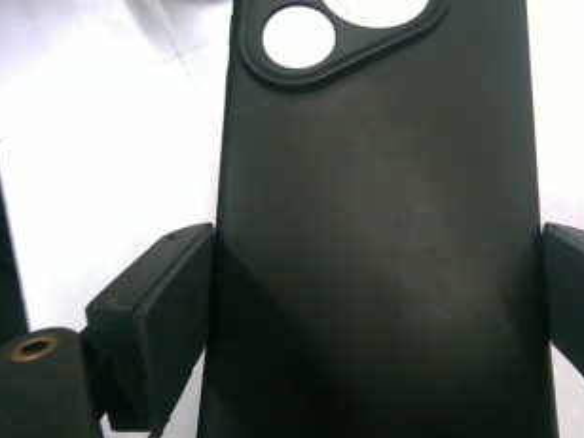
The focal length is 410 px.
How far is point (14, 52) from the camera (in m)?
0.24
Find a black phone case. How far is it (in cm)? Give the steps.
Position in the image: (378, 351)
Edges: (219, 227), (539, 227)
Span in the image = 539 - 219 = 320 px
Physical span ≈ 6.7 cm
Distance = focal length × physical span / span in the image = 410 × 6.7 / 320 = 8.6 cm
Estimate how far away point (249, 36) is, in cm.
8.9
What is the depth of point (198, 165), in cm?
19.8
